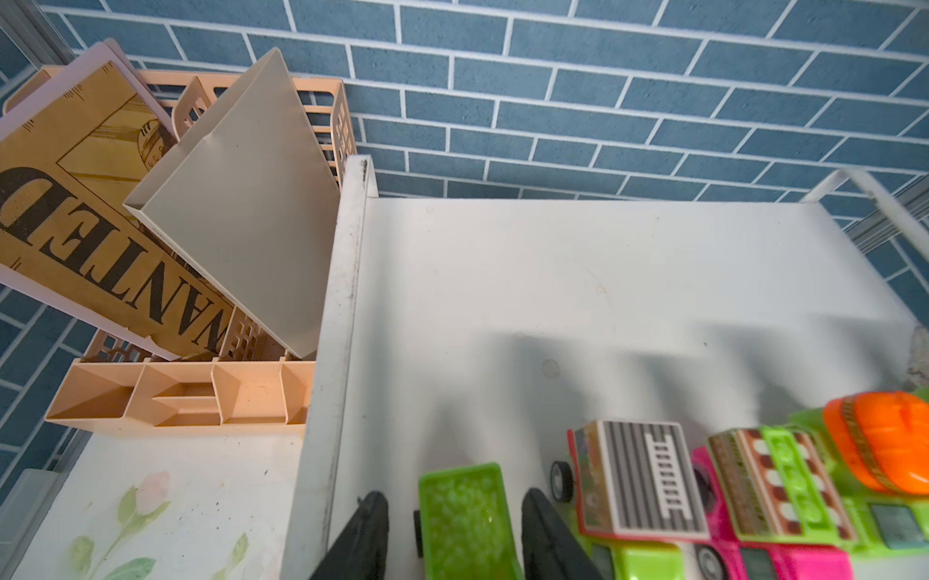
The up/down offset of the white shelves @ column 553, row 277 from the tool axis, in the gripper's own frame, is 2.5 cm up.
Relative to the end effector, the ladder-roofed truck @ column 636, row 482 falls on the right.
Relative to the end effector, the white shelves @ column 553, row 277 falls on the right.
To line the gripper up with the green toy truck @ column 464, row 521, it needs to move 0.3 cm to the right.
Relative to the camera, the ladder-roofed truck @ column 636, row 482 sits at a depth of 9.1 cm.
